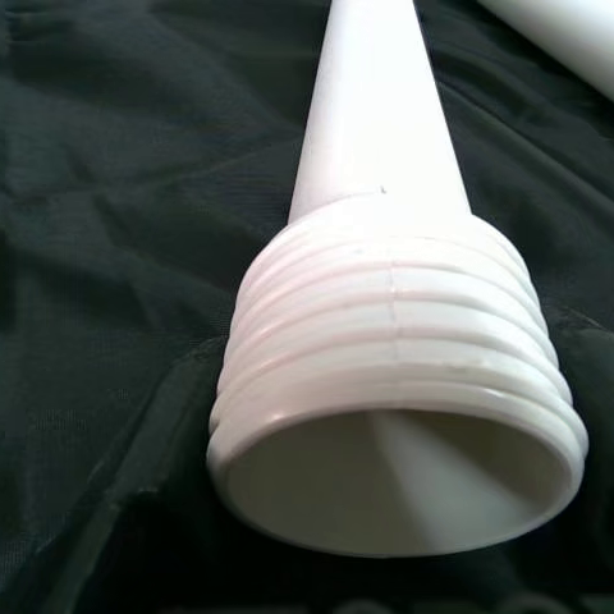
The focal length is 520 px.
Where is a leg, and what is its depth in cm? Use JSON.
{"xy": [389, 257], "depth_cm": 6.3}
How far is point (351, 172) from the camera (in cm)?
9.1
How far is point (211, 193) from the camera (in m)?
0.126
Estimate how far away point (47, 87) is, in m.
0.148
